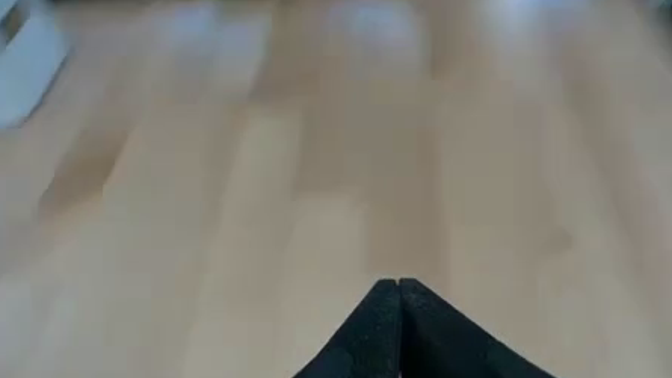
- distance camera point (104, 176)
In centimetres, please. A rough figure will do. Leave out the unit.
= 36
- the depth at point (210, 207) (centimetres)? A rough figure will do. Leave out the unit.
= 33
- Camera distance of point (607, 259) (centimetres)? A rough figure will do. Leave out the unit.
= 26
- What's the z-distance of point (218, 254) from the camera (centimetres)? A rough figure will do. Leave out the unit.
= 30
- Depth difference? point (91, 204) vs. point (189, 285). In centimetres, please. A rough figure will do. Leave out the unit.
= 6
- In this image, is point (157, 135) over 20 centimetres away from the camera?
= yes
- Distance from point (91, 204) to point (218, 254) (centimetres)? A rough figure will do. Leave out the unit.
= 11
